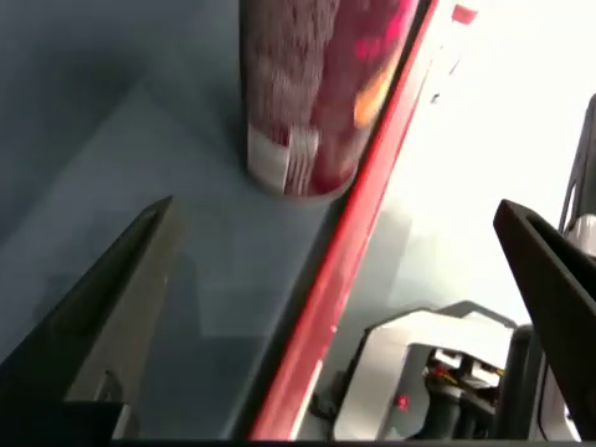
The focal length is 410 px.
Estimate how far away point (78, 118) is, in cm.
22.4
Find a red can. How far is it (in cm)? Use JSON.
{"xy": [323, 45], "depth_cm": 13.5}
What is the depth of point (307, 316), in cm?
20.1
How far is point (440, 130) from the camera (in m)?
1.46
